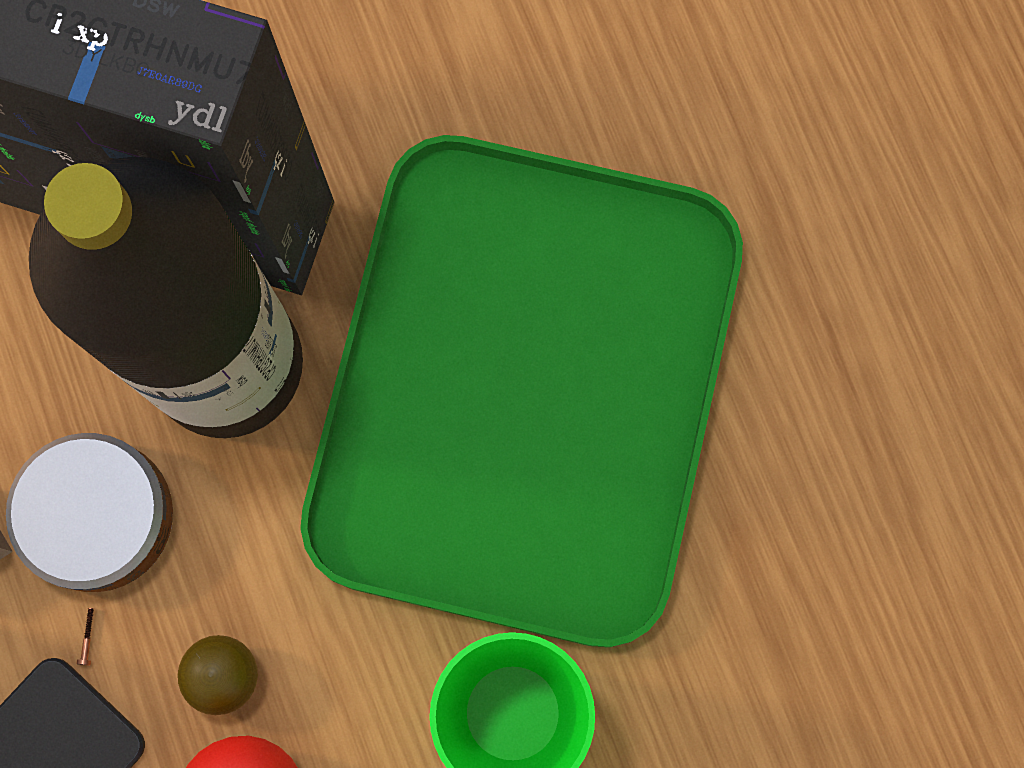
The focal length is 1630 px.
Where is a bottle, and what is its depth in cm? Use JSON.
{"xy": [165, 294], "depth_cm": 67.1}
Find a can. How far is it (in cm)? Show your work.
Pixel: (89, 513)
Endpoints: (21, 468), (156, 559)
Size in pixels = √((156 − 21)² + (559 − 468)²) = 163 px
True size ≈ 8.8 cm
Distance from the camera = focal length × true size / size in pixels = 1630 × 8.8 / 163 = 88.0 cm
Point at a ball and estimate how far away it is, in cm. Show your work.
Pixel: (217, 675)
Endpoints: (178, 675), (257, 675)
Size in pixels = 257 − 178 = 79 px
True size ≈ 4.1 cm
Distance from the camera = focal length × true size / size in pixels = 1630 × 4.1 / 79 = 84.6 cm
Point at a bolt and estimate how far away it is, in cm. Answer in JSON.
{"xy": [86, 640], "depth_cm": 89.2}
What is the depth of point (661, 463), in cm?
91.3
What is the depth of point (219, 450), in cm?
91.7
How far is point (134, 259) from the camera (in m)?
0.650
